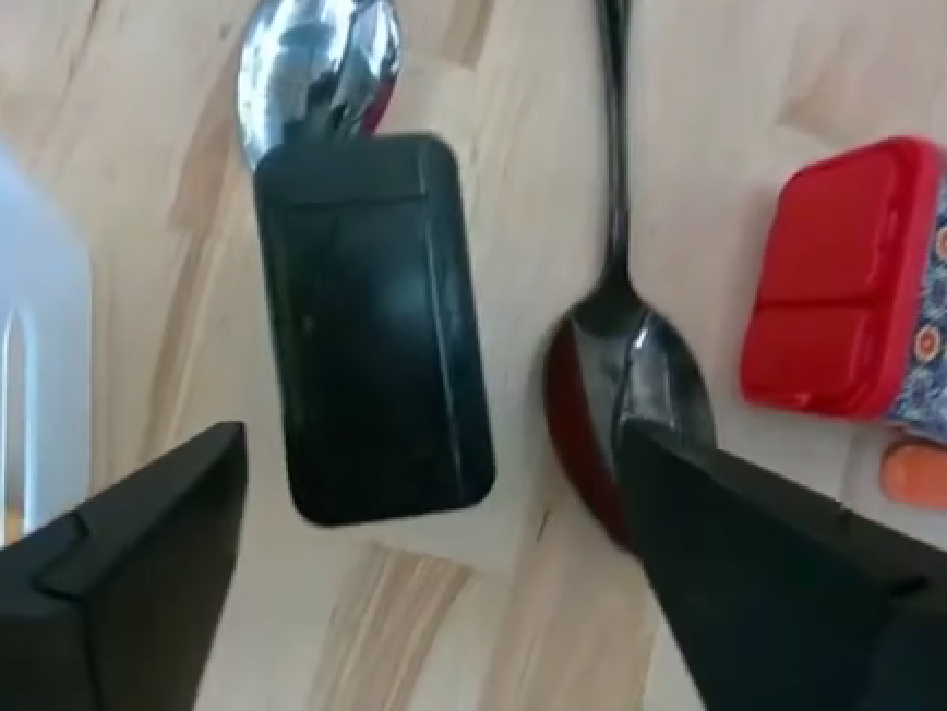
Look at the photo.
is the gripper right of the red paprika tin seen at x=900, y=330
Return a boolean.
False
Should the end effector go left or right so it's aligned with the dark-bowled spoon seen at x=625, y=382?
right
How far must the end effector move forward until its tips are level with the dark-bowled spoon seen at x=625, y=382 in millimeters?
57
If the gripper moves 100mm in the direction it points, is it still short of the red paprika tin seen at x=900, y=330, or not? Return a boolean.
False
